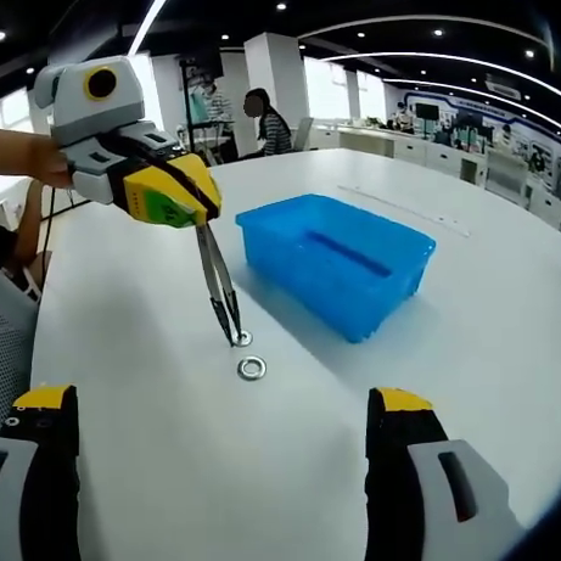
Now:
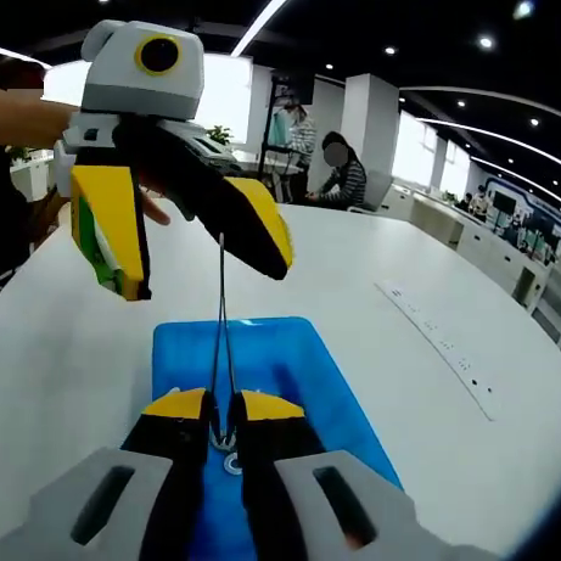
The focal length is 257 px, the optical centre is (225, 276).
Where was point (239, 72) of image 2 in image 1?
[140, 67]
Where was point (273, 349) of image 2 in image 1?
[303, 221]
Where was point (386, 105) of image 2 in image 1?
[288, 56]
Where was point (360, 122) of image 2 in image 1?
[268, 78]
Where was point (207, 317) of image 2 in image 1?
hidden
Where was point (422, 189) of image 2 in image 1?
[344, 122]
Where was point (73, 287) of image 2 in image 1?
[118, 253]
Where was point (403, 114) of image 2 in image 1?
[306, 60]
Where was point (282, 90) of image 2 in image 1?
[192, 71]
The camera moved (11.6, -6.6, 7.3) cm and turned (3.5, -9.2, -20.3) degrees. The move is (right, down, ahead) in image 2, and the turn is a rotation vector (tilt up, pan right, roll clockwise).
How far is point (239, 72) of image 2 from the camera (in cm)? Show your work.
Same point in image 1: (140, 67)
Lens distortion: too large to triangulate
Estimated depth ≈ 331.4 cm
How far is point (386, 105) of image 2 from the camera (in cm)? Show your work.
Same point in image 1: (288, 56)
Lens distortion: too large to triangulate
Estimated depth ≈ 286.6 cm
